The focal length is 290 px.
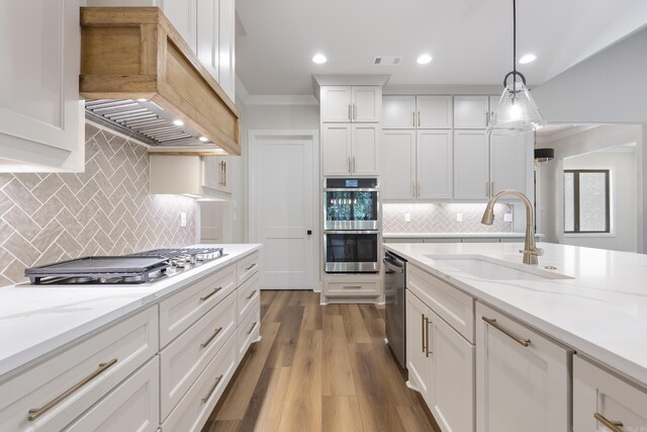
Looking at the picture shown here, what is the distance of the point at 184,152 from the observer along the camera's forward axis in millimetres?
2000

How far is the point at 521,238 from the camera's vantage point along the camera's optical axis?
384 centimetres

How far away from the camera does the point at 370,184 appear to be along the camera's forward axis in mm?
3727

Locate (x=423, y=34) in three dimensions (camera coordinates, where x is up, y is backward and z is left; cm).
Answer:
(183, -291, -101)

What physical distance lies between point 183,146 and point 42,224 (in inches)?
37.2

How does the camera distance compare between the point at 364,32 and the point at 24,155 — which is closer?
the point at 24,155

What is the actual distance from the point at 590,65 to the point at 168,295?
5.70m

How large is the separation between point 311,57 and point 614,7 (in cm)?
290

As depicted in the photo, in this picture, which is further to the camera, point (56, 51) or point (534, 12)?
point (534, 12)

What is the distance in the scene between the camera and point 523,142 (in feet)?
13.2

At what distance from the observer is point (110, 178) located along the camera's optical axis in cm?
163

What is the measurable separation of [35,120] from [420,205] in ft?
13.4

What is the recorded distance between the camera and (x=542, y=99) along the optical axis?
4066 mm

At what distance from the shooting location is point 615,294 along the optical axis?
0.85m

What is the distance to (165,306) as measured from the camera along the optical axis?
1082 millimetres

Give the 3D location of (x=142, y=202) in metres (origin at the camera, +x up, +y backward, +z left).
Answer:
(0.09, -1.92, 1.21)

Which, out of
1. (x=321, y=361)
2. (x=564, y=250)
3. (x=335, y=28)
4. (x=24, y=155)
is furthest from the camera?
(x=335, y=28)

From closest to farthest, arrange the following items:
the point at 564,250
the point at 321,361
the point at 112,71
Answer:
the point at 112,71 → the point at 564,250 → the point at 321,361

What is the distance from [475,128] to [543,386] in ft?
13.0

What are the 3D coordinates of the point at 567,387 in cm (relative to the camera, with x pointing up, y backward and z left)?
(-39, -66, -56)

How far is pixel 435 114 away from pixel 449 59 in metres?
0.77

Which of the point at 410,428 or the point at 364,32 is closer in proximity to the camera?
the point at 410,428

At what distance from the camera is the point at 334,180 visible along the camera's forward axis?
373cm
